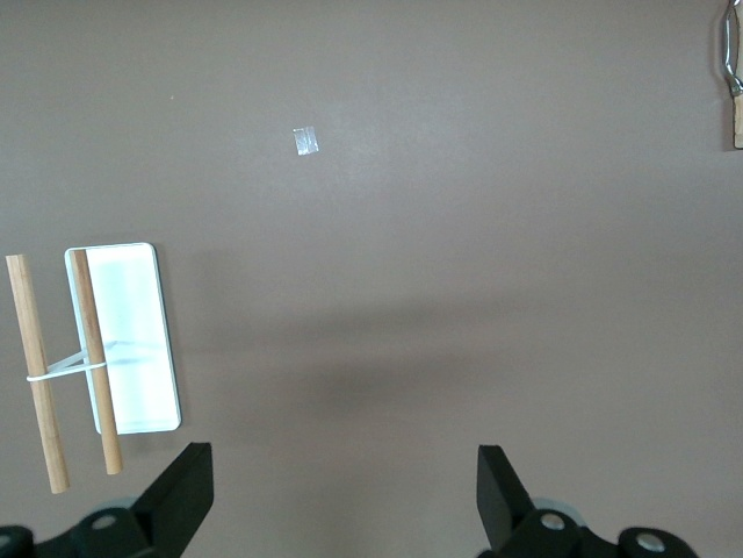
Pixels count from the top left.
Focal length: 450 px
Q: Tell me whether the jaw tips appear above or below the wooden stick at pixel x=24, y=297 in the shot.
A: below
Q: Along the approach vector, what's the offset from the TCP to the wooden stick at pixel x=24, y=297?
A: 0.254 m
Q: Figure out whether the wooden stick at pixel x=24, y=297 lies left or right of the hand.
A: left
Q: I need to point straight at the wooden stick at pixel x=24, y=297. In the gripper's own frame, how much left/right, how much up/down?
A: 0.317 m left and 0.028 m up
